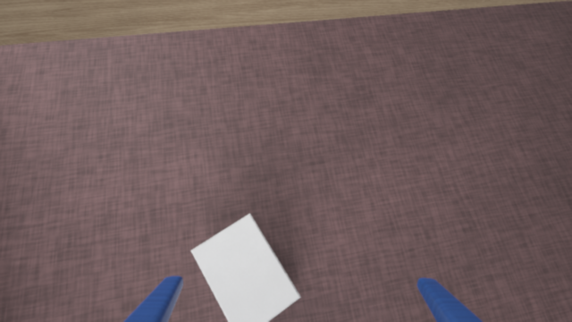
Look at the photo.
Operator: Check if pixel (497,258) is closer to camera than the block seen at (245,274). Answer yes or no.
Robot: No
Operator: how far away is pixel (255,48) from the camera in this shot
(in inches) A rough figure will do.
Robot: About 10 inches from the camera.
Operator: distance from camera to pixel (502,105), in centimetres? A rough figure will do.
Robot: The camera is 26 centimetres from pixel (502,105).
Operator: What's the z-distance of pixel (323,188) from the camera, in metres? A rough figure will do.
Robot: Roughly 0.22 metres.
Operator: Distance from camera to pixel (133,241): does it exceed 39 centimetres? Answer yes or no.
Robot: No
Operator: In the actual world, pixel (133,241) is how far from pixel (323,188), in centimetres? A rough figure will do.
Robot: Approximately 15 centimetres.
